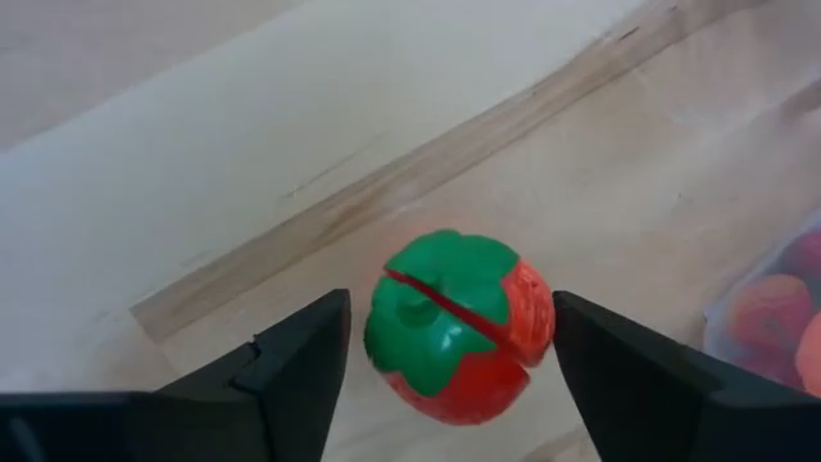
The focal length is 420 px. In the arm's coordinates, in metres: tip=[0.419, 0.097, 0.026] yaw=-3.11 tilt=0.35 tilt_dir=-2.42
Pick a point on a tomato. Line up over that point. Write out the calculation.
Tomato: at (461, 325)
Going straight down, the gripper lands at: (452, 307)
Offset right in the picture ≈ -0.007 m, after correcting for the viewing angle (in raw pixels, the point is right of the landing spot)
Offset up in the picture ≈ 0.004 m
Picture right, in the arm's axes = (cos(yaw), sin(yaw)) = (cos(-3.11), sin(-3.11)) = (-1.000, -0.032)
Picture up, in the arm's axes = (-sin(yaw), cos(yaw)) = (0.032, -1.000)
Move = offset right × picture right + offset up × picture up = -0.007 × (-1.000, -0.032) + 0.004 × (0.032, -1.000) = (0.007, -0.004) m
New position = tip + move = (0.419, 0.097) + (0.007, -0.004) = (0.426, 0.093) m
Distance to move = √(0.007² + (-0.004)²) = 0.008 m
Lined up before moving (within 0.02 m)? 0.008 < 0.02, so yes
